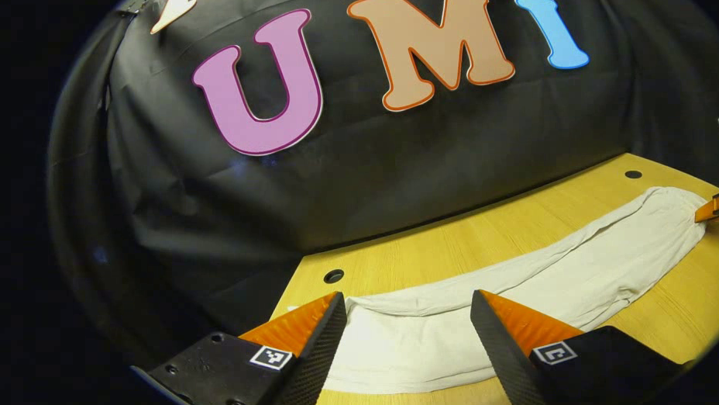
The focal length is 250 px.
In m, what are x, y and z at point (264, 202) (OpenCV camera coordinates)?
(-0.225, 0.001, 0.556)

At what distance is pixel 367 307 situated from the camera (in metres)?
0.40

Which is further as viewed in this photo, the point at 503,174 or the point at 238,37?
the point at 503,174

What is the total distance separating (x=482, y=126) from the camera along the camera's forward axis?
18.39 inches

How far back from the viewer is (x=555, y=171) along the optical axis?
498 mm

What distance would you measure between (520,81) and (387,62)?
30.6 centimetres

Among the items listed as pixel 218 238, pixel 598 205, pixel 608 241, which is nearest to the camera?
pixel 608 241

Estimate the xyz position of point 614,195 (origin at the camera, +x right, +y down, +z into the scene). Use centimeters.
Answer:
(58.1, -0.9, 34.2)

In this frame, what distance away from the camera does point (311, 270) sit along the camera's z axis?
0.61 m

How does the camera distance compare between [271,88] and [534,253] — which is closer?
[534,253]

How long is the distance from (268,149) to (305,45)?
0.825 feet

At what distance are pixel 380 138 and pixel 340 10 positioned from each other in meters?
0.33

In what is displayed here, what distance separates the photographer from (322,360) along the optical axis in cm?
9.7

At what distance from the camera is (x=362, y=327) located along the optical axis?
1.173 feet

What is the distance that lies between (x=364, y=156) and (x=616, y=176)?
677 millimetres

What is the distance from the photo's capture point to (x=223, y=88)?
41.8 centimetres

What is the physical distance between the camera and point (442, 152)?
1.659 ft

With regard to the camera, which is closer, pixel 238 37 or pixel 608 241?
pixel 608 241

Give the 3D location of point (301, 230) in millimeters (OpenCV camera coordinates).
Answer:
(-147, 79, 601)

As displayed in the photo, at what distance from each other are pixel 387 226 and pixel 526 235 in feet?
1.06

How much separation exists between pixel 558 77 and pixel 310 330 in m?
0.70

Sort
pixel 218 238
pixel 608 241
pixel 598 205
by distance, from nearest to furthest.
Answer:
pixel 608 241 < pixel 598 205 < pixel 218 238

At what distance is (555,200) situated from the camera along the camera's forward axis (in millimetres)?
454
